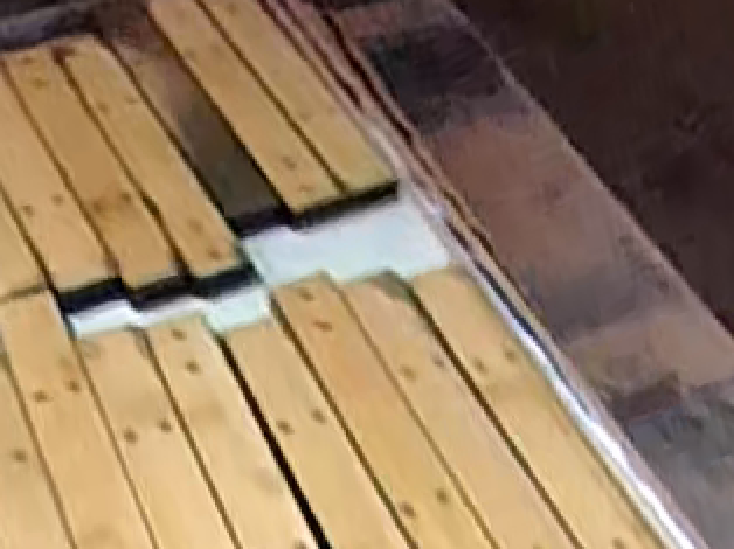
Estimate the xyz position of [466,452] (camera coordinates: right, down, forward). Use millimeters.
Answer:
(40, 72, 551)

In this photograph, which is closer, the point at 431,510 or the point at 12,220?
the point at 431,510

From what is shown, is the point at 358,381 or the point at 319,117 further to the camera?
the point at 319,117

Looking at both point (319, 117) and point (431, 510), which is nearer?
point (431, 510)

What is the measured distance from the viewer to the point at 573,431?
0.566m

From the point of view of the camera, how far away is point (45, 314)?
0.588 m

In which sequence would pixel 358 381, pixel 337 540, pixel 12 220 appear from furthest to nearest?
pixel 12 220 > pixel 358 381 > pixel 337 540

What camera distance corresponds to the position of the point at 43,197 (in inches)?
25.65

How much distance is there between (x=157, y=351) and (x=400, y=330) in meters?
0.106

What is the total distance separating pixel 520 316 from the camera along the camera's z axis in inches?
24.35

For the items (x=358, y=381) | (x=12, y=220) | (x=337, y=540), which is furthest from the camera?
(x=12, y=220)

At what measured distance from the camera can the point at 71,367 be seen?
1.850ft

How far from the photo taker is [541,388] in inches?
22.88

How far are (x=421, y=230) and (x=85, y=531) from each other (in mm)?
219

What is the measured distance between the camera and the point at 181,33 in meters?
0.771

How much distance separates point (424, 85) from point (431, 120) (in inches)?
2.44

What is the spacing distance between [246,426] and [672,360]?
10.49 inches

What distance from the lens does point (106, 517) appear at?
1.683 feet

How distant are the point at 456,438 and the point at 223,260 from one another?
0.139 metres

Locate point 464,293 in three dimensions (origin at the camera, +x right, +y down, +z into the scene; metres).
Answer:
(0.042, 0.008, 0.611)

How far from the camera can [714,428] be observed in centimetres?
71.8

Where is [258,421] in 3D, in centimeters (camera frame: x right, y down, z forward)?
(-4.5, 6.1, 55.7)

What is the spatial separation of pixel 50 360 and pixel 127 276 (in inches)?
2.67
